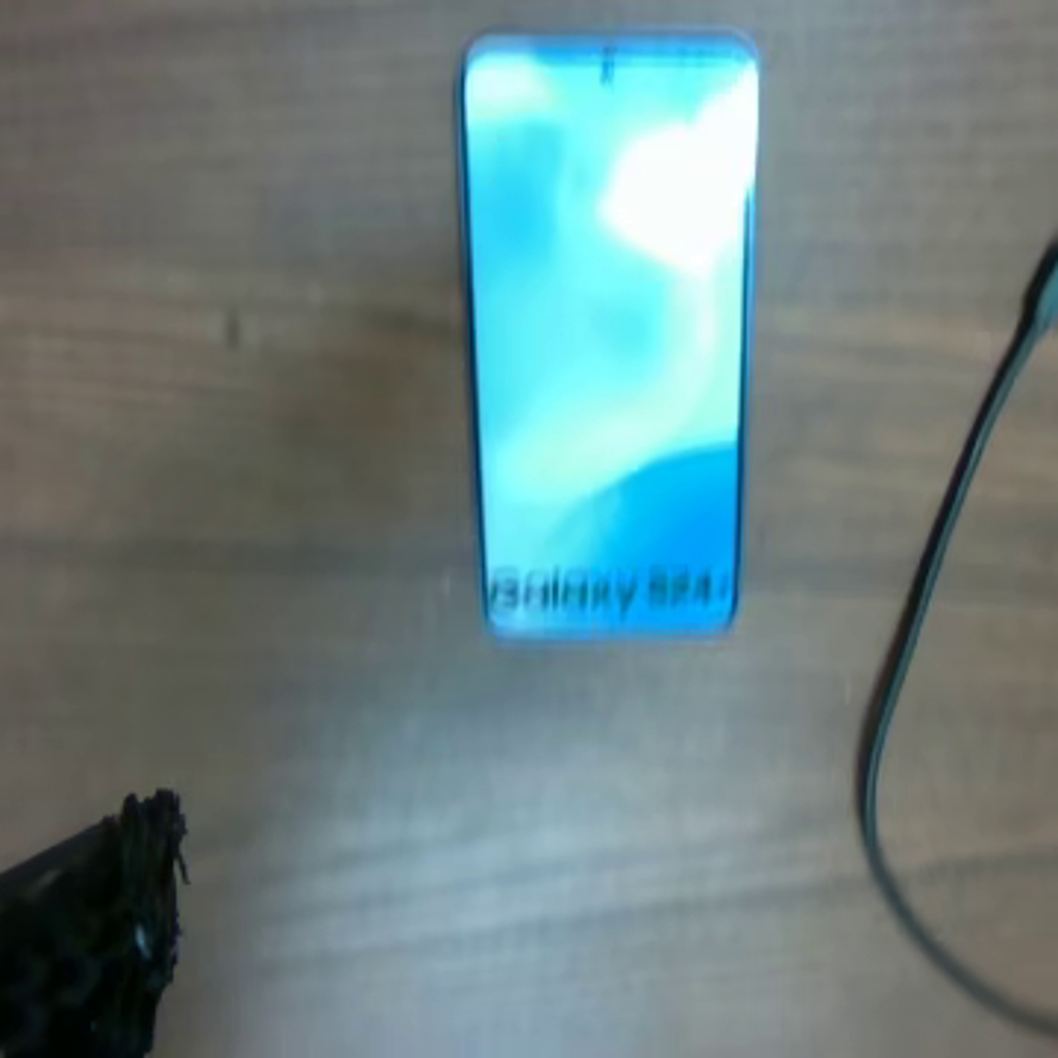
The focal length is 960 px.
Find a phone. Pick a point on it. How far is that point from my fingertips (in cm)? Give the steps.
Where the fingertips would meet: pixel (631, 868), depth ≈ 9.5 cm
Phone: pixel (609, 119), depth ≈ 24.0 cm
Ahead = object depth − fingertip depth = 24.0 − 9.5 = 14.5 cm
Right of the fingertips ≈ -0.7 cm
Down from the fingertips ≈ -13.7 cm
Total distance = √(ahead² + right² + down²) = √(14.5² + (-0.7)² + (-13.7)²) = 20.0 cm
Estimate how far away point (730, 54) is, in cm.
23.9
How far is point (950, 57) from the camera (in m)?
0.250
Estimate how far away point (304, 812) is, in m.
0.299
